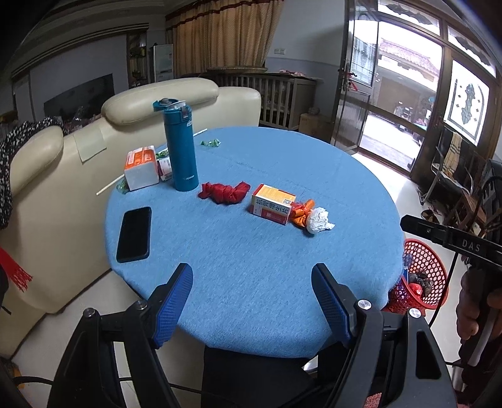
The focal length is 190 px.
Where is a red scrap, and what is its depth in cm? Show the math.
Pixel: (222, 193)
Endpoints: (198, 193), (247, 192)
Size in pixels = √((247 - 198)² + (193 - 192)²) = 49 px
Real size ≈ 11.2 cm
Depth = focal length · real size / size in pixels = 190 · 11.2 / 49 = 43.4 cm
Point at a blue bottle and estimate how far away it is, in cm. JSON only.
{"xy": [176, 112], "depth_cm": 32.5}
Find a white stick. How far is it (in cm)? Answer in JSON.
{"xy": [117, 180], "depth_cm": 49.3}
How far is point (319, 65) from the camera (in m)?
1.864
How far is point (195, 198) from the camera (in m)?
0.438
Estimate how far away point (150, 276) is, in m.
0.280
